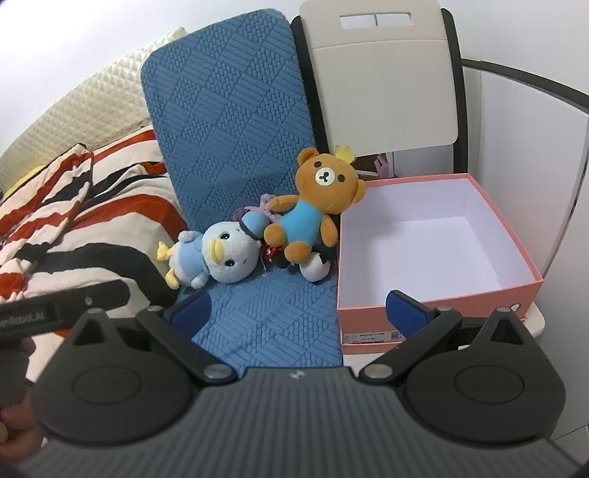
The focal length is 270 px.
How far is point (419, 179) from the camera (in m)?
0.501
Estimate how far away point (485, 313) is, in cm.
28.8
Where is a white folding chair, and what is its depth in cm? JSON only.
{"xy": [379, 80], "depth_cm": 42.3}
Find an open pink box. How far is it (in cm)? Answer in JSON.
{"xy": [433, 243], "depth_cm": 50.0}
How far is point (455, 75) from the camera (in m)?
0.394
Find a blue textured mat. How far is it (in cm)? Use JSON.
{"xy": [228, 117], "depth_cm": 48.3}
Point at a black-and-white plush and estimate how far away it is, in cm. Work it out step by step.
Position in the image: (314, 270)
Edge pixels: (305, 277), (325, 257)
Span in the image = √((325 - 305)² + (277 - 257)²) = 28 px
True span ≈ 5.0 cm
Distance = focal length × true span / span in the image = 270 × 5.0 / 28 = 48.2 cm
